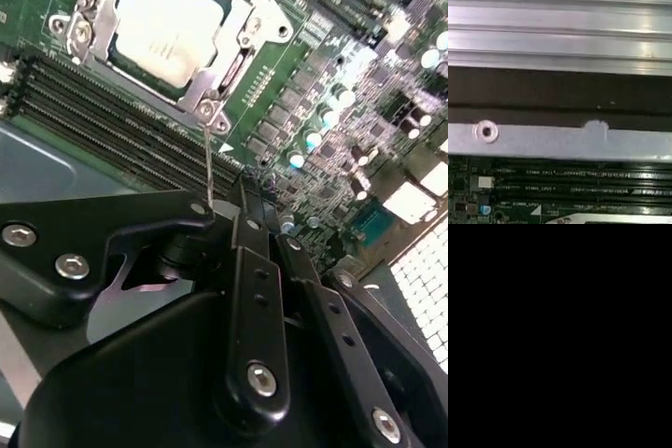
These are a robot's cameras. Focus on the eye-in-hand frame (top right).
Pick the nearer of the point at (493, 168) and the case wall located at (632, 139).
Looks like the case wall located at (632, 139).
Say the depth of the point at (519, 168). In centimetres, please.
Estimated at 21.9 centimetres.
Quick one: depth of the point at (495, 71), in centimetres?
Roughly 7.4 centimetres from the viewpoint.
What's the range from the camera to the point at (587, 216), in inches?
8.9 inches from the camera.
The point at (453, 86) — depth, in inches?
It's about 2.9 inches away.
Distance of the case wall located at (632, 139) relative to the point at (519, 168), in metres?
Best guess: 0.148 metres.
